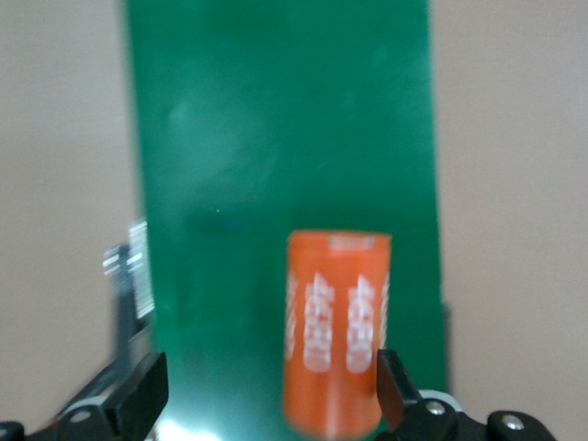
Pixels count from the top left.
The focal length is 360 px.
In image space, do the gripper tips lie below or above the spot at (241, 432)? above
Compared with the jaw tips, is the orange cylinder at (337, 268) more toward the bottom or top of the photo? top
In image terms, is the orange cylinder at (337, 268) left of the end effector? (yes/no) no
